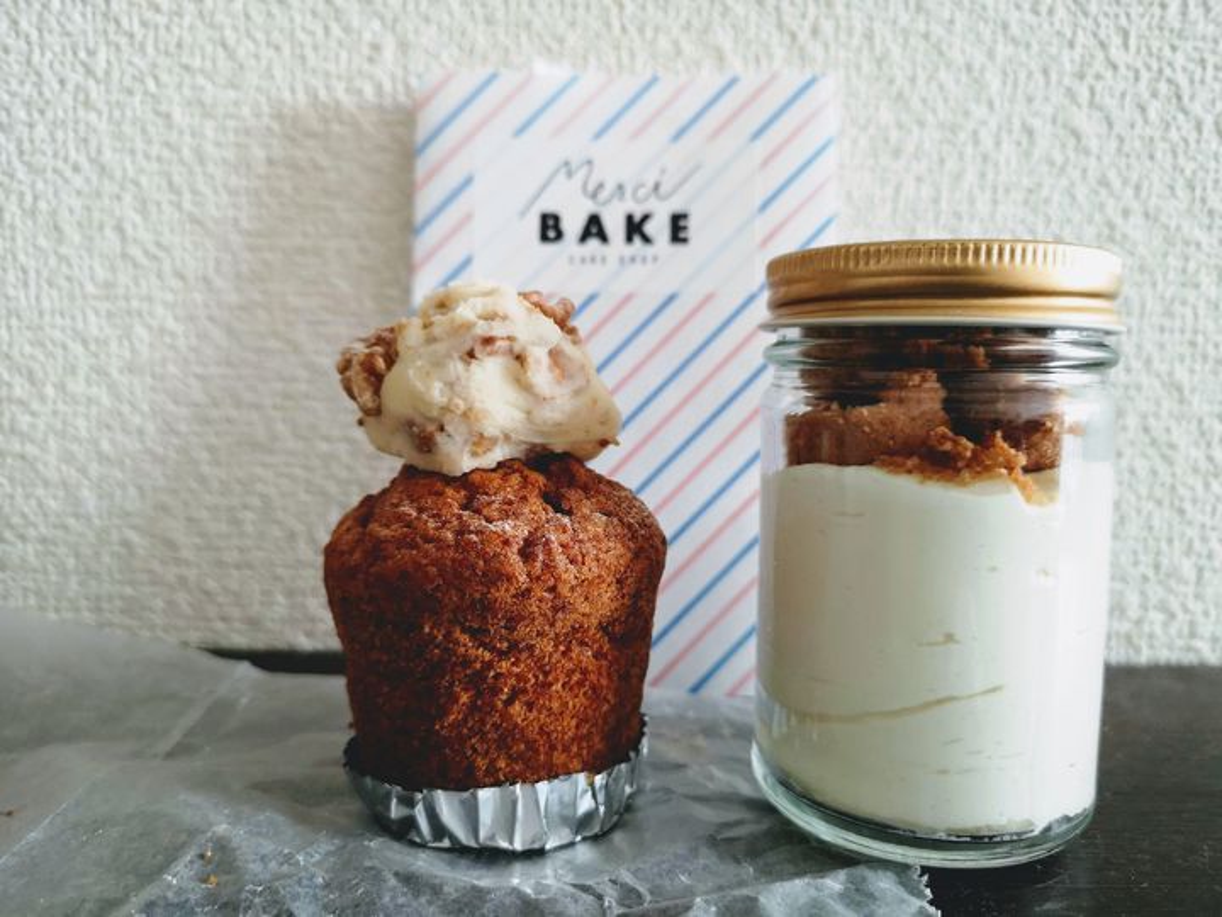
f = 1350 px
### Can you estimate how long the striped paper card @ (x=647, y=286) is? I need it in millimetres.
roughly 154 mm

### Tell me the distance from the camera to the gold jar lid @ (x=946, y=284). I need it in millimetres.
roughly 227 mm

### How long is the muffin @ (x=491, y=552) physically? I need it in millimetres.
roughly 94 mm

